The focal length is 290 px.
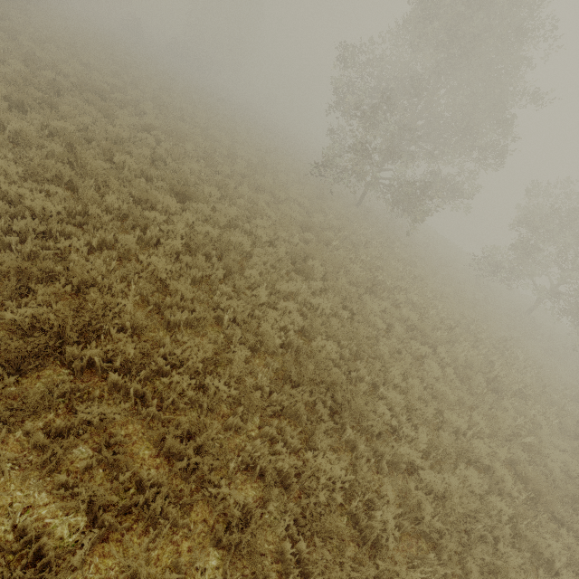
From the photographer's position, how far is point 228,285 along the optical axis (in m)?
6.76

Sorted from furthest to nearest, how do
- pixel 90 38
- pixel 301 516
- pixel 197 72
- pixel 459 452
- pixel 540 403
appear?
1. pixel 197 72
2. pixel 90 38
3. pixel 540 403
4. pixel 459 452
5. pixel 301 516

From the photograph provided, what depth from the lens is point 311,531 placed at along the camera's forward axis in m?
3.76

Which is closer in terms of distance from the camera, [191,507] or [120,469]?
[120,469]

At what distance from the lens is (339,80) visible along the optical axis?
19375mm

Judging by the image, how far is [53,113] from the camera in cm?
862

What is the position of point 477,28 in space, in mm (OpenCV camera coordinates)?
(9058, -12594, 13969)

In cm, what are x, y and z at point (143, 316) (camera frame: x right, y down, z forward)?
(-246, 45, 488)

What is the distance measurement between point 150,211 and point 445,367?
9898 mm

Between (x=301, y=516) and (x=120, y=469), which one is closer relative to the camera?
(x=120, y=469)

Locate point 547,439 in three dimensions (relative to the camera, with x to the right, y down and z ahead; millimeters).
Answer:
(7347, 4259, 8234)

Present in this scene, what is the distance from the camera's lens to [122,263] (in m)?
6.03

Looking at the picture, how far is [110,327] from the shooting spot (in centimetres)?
414

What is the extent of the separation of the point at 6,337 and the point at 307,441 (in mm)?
4536

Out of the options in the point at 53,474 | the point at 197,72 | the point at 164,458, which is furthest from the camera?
the point at 197,72

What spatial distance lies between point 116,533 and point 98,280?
3.68 metres

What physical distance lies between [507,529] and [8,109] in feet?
49.0

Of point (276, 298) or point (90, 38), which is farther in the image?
point (90, 38)

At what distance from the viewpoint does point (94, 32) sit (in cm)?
2550
